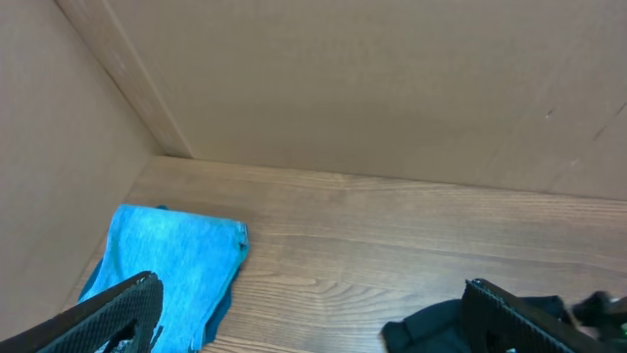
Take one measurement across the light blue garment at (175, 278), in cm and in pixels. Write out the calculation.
Physical size: about 21.6 cm
Endpoints: (106, 250), (221, 297)
Size in pixels = sqrt((221 - 106)^2 + (297 - 250)^2) = 124 px
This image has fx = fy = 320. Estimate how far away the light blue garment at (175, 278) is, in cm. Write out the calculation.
Distance = focal length * physical size / size in pixels = 320 * 21.6 / 124 = 55.7 cm
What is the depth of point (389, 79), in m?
0.521
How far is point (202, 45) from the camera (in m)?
0.520
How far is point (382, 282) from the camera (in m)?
0.596
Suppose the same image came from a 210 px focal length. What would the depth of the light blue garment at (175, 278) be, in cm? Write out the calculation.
Distance = focal length * physical size / size in pixels = 210 * 21.6 / 124 = 36.6 cm
